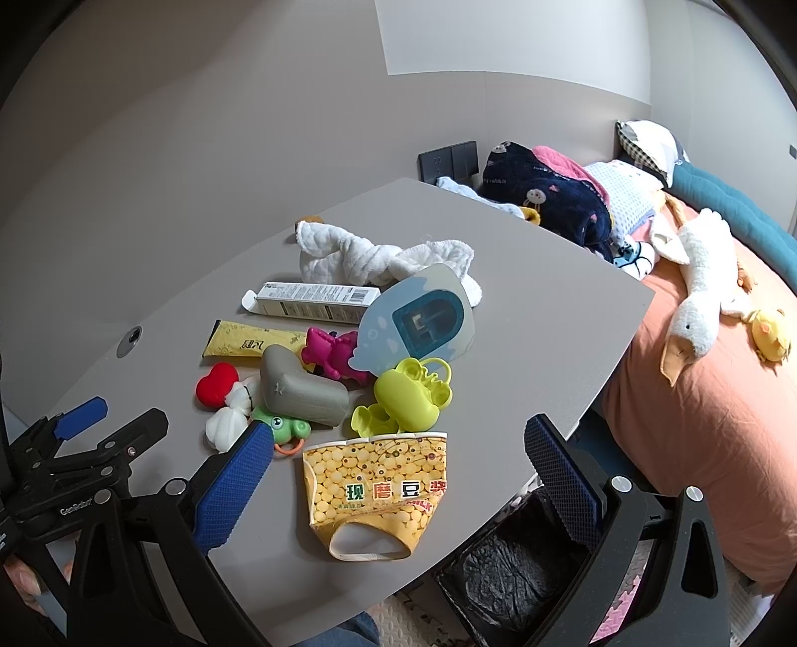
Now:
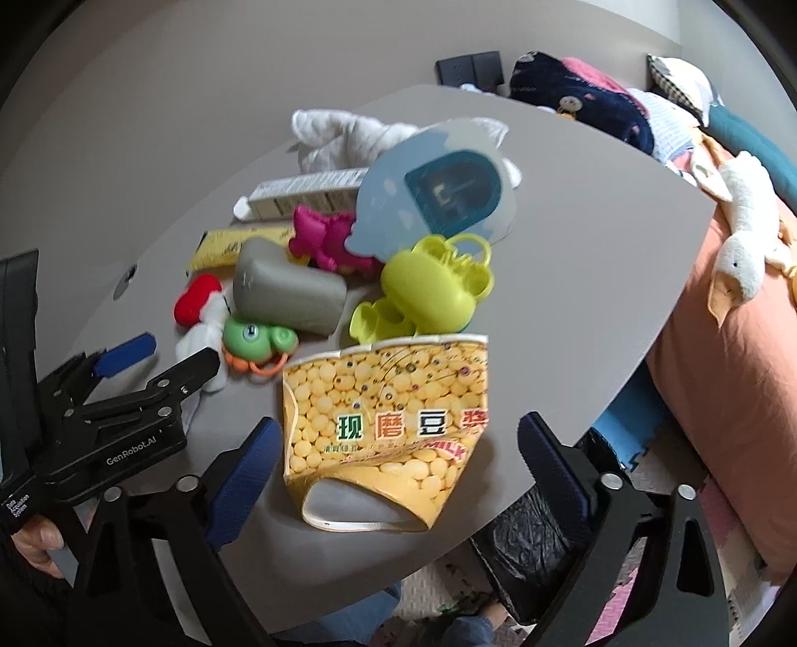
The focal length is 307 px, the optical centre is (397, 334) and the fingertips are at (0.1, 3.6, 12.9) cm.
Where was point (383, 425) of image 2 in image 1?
[378, 490]
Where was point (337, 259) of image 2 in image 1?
[341, 371]
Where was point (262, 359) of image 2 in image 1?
[284, 441]
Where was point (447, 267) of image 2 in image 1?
[420, 382]
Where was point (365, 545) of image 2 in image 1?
[363, 571]
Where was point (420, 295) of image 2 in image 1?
[401, 405]
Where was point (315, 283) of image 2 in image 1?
[328, 392]
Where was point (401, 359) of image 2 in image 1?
[389, 448]
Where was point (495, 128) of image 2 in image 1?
[464, 254]
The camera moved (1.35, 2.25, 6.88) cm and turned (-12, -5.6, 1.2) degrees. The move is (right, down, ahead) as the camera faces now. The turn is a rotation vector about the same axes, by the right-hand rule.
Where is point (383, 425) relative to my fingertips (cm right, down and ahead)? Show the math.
In image 1: (378, 490)
Lens distortion: too large to triangulate
Depth ≈ 12.7 cm
Right of the camera = (x - centre x) · depth / focal length = (383 - 397) · 12.7 / 307 = -0.6 cm
Down from the camera = (y - centre y) · depth / focal length = (425 - 334) · 12.7 / 307 = 3.8 cm
Offset = (right, down, depth) - fingertips = (-0.6, 3.8, 12.7) - (0.1, 3.6, 12.9) = (-0.7, 0.2, -0.2) cm
Between the fingers? yes
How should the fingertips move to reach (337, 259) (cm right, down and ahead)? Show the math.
In image 1: (341, 371)
Lens distortion: too large to triangulate
Depth ≈ 16.8 cm
Right of the camera ≈ -3.4 cm
Down from the camera ≈ -4.3 cm
Offset = (right, down, depth) - fingertips = (-3.4, -4.3, 16.8) - (0.1, 3.6, 12.9) = (-3.5, -7.9, 3.9) cm
Between the fingers? no
